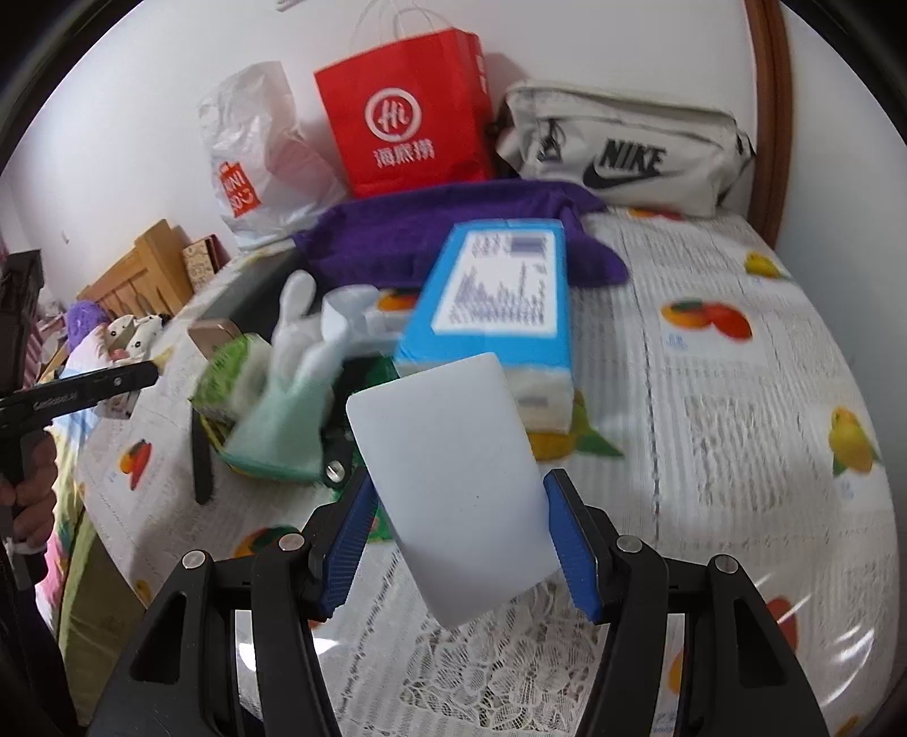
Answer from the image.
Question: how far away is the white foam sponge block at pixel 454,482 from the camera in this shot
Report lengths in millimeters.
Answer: ~102 millimeters

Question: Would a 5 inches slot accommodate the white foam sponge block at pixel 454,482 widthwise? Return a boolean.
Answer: true

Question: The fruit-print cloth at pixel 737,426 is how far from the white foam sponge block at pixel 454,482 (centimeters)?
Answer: ~18.3 centimeters

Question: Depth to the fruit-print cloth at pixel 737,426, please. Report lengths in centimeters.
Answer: ~16.5 centimeters

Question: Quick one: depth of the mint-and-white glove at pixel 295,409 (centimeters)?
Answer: ~17.8 centimeters

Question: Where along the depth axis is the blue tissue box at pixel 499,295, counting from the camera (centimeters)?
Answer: ~18.9 centimeters

